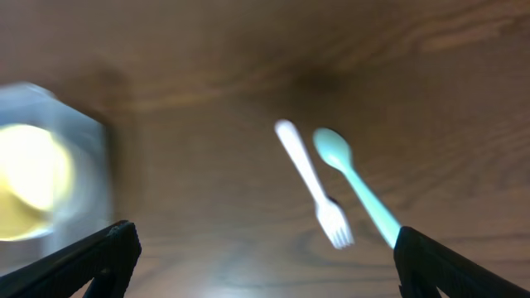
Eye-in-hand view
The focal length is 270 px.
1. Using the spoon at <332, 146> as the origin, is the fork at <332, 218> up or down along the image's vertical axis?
down
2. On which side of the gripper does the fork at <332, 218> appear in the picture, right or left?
right
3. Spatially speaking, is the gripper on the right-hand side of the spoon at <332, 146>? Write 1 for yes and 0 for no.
0
